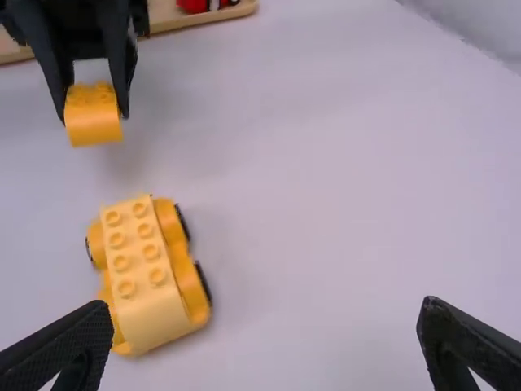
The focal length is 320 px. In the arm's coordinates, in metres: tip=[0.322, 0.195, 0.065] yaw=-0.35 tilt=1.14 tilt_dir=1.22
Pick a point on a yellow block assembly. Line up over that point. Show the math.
Yellow block assembly: pixel (91, 113)
Going straight down, the gripper lands at: (265, 381)
Error right in the image ≈ -0.109 m
Error up in the image ≈ 0.137 m
Image right, in the arm's axes = (cos(yaw), sin(yaw)) = (cos(-0.35), sin(-0.35)) = (0.939, -0.343)
Image up, in the arm's axes = (-sin(yaw), cos(yaw)) = (0.343, 0.939)
Move = error right × image right + error up × image up = -0.109 × (0.939, -0.343) + 0.137 × (0.343, 0.939) = (-0.055, 0.166) m
New position = tip + move = (0.322, 0.195) + (-0.055, 0.166) = (0.267, 0.361) m
Length of the move = √((-0.055)² + 0.166²) = 0.175 m
Lined up to begin with (within 0.02 m)? 0.175 ≥ 0.02, so no
